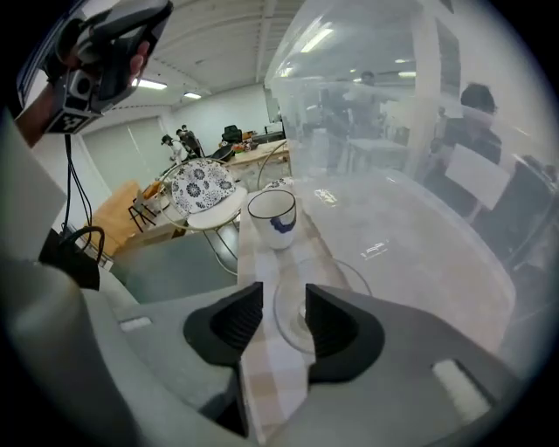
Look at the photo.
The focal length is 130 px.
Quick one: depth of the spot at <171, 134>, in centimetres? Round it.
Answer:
373 centimetres or so.
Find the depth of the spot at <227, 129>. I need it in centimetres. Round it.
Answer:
276 centimetres, roughly.
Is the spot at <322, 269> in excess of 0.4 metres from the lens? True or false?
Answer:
False
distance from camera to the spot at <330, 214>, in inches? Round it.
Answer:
The depth is 12 inches.
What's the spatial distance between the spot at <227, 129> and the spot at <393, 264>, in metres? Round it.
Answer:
Roughly 3.80 metres.
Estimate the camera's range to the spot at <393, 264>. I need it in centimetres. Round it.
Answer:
Depth: 20 centimetres.
